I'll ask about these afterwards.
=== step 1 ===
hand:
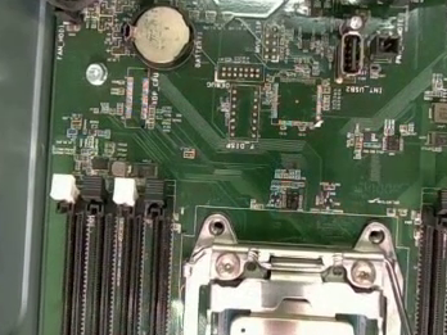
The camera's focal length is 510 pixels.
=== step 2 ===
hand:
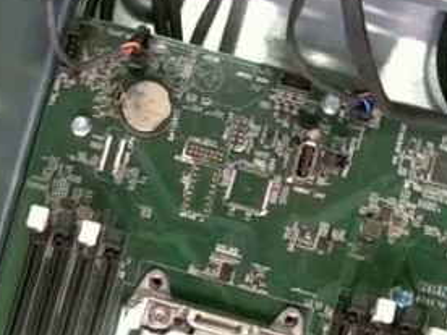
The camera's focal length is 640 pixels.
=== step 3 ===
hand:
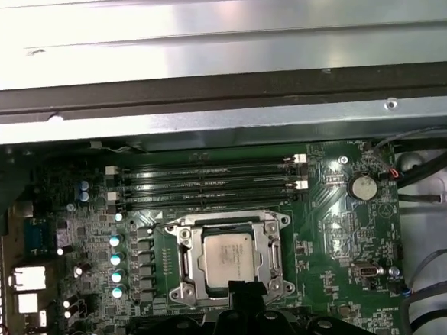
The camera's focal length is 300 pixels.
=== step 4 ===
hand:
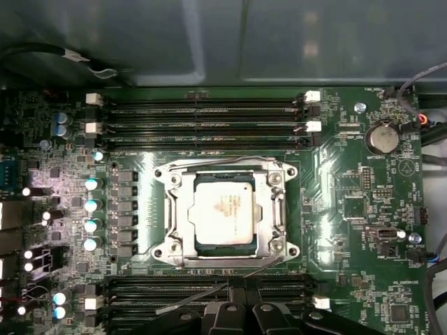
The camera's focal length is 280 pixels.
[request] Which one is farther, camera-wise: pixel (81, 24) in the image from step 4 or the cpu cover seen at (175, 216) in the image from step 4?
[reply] The cpu cover seen at (175, 216) in the image from step 4
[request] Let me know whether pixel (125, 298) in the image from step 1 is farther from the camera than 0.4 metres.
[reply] No
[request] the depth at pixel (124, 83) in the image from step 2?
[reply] 0.262 metres
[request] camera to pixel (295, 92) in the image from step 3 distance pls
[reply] 0.102 metres
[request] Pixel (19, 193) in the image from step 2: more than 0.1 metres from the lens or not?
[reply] Yes
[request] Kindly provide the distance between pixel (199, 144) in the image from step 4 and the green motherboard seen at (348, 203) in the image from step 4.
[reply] 0.115 metres
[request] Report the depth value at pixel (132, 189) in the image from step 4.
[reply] 0.191 metres
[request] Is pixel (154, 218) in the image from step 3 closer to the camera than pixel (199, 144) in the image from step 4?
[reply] No
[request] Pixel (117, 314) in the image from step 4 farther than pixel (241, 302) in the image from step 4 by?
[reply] 0.069 metres
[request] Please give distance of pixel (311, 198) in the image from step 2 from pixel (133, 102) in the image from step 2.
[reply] 0.081 metres
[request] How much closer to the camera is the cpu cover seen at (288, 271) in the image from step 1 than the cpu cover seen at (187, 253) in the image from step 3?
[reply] 0.070 metres
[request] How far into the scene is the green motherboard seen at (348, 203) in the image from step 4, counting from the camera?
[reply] 0.196 metres
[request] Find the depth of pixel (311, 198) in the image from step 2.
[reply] 0.262 metres
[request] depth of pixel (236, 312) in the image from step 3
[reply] 0.108 metres
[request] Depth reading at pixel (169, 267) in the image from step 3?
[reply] 0.248 metres
